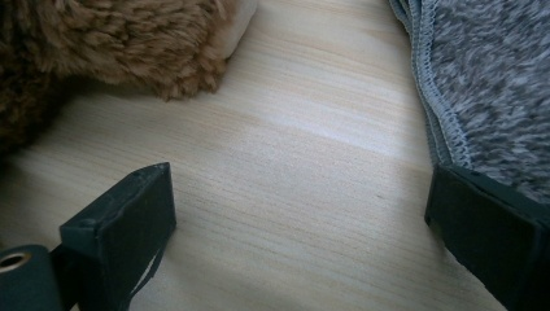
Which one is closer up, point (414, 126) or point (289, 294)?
point (289, 294)
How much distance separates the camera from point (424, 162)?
about 10.8cm
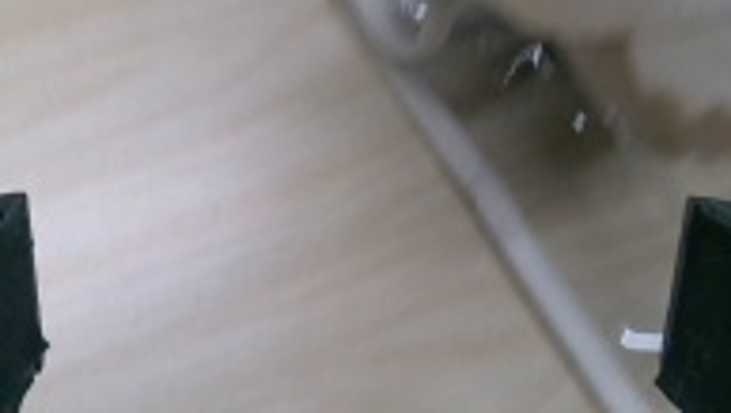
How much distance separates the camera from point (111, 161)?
about 25.0cm
